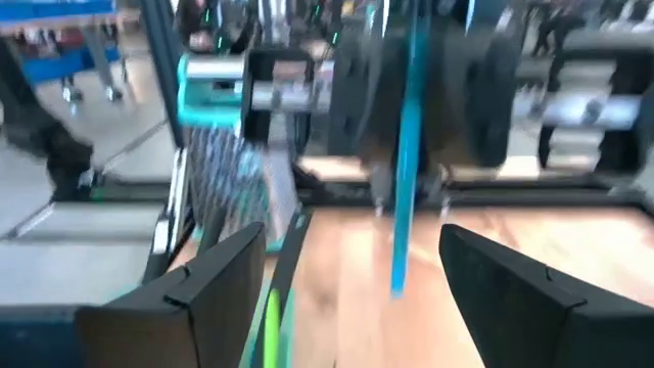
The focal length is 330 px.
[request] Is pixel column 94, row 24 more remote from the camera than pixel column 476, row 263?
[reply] yes
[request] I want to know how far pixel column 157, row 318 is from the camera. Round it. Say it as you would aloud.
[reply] five centimetres
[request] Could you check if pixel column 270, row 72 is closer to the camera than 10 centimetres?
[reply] no
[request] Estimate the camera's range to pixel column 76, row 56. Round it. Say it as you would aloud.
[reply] three hundred sixty-seven centimetres
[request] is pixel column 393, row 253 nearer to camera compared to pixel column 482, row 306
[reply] no
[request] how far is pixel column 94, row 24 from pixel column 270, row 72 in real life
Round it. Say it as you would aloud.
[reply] four hundred fifty-seven centimetres
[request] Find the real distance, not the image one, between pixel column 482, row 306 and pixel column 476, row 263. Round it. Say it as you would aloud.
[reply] one centimetre
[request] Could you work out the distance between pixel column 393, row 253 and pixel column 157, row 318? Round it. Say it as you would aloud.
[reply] nine centimetres
